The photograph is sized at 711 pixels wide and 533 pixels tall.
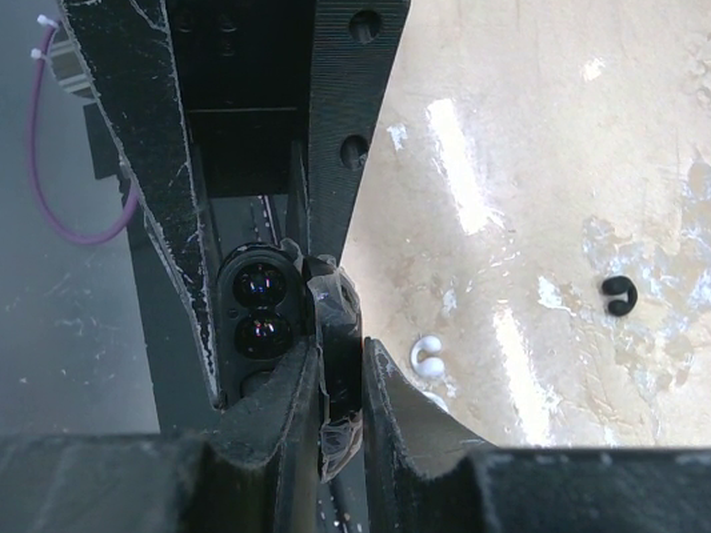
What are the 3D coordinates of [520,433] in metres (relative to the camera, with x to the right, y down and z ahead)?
(0.111, 0.112, 0.349)

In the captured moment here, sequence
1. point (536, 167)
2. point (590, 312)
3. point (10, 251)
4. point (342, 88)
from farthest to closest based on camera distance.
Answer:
1. point (10, 251)
2. point (536, 167)
3. point (590, 312)
4. point (342, 88)

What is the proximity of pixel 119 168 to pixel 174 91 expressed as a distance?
0.325m

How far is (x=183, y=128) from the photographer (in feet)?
0.421

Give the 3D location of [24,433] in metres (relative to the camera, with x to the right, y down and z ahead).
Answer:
(-0.247, 0.125, 0.379)

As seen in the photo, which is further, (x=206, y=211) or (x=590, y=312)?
(x=590, y=312)

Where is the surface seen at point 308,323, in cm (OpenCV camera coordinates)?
(-1.3, 1.6, 14.6)

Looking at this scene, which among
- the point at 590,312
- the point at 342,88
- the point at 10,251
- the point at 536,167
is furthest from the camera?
the point at 10,251

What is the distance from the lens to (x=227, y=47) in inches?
5.30

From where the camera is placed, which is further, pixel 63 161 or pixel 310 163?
pixel 63 161

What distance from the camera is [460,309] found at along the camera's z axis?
0.369m

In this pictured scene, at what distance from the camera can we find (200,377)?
0.371 meters

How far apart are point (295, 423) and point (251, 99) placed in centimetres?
10.0

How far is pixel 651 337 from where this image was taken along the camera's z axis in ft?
1.153

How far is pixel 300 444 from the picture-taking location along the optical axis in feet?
0.256

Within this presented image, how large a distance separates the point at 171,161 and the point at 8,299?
0.355m

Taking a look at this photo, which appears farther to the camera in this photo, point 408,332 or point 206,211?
point 408,332

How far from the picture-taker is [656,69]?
0.386 metres

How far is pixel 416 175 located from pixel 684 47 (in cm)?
21.6

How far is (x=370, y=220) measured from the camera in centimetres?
38.8

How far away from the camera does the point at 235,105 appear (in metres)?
0.150

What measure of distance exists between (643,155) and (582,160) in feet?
0.139
